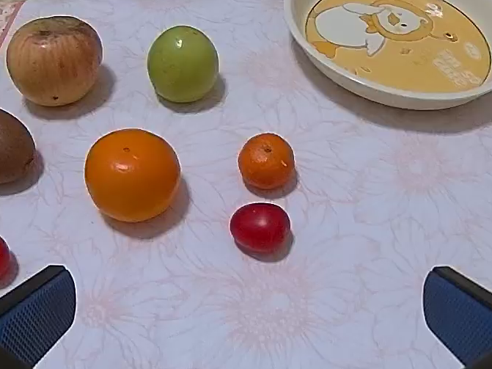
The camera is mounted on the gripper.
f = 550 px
> I'm wondering whether the cherry tomato at (x=259, y=228) is less wide than 0.015 m.
No.
> What's the distance from my viewpoint to the cherry tomato at (x=259, y=228)?
0.316 m.
